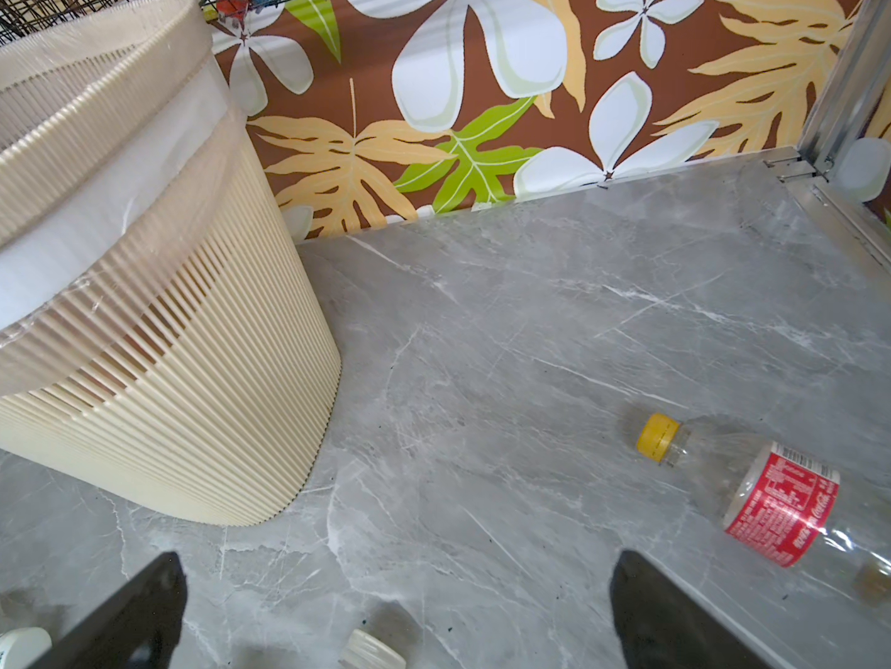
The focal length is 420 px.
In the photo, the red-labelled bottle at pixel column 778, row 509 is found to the right of the gripper.
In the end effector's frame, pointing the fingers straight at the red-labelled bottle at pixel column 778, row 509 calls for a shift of 21 cm right and 10 cm down.
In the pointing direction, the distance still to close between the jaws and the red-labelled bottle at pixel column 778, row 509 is 11 cm.
